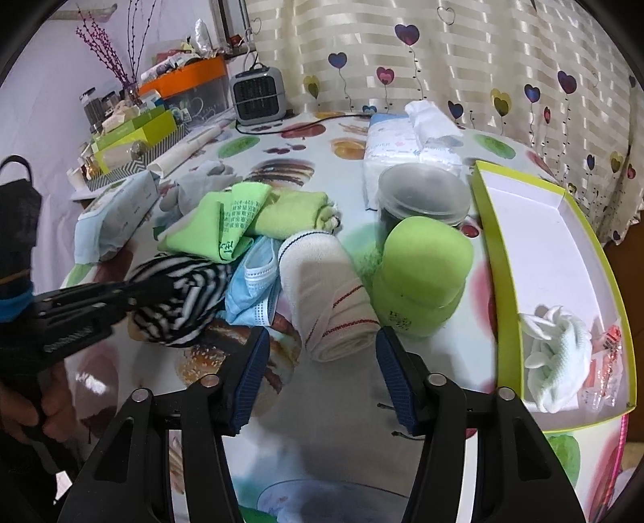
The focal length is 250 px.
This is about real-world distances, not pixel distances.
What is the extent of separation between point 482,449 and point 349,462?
8.4 cm

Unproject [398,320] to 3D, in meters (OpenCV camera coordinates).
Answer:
(0.045, 0.029, 0.136)

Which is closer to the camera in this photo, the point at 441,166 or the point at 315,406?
the point at 315,406

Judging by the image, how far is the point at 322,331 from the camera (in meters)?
0.12

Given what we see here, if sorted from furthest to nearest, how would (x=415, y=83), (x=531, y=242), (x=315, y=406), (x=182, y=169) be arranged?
(x=415, y=83), (x=182, y=169), (x=531, y=242), (x=315, y=406)

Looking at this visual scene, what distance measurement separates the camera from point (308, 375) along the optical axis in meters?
0.14

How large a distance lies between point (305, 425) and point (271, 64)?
0.71 metres

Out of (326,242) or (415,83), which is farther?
(415,83)

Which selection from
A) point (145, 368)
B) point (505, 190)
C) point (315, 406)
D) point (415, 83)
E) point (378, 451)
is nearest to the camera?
point (378, 451)

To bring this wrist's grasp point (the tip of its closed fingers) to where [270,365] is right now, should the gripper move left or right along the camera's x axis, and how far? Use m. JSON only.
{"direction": "left", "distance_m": 0.033}

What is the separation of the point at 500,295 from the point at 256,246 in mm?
181

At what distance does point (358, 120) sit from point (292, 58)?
294mm

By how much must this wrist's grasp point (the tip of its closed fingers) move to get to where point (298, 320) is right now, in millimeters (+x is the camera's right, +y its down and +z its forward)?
(-13, -10, 3)

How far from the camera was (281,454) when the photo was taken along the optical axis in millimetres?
113

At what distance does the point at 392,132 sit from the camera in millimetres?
199

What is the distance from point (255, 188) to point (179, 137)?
61.1 cm

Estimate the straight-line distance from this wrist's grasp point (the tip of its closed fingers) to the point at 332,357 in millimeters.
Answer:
16

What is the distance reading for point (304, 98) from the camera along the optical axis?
0.56 meters

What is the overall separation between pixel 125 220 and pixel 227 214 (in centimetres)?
20.6

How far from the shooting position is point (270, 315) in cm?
16.5

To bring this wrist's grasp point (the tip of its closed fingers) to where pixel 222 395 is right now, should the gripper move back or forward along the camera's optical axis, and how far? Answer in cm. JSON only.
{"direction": "back", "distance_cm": 5.9}

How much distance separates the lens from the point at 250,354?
93mm

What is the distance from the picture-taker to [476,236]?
19.9 centimetres

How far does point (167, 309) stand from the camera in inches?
5.74

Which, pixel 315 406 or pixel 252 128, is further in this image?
pixel 252 128

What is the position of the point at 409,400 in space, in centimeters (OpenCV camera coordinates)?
(2.9, 4.2, 6.9)

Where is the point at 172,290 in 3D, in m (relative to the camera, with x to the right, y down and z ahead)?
(-0.101, 0.014, 0.149)
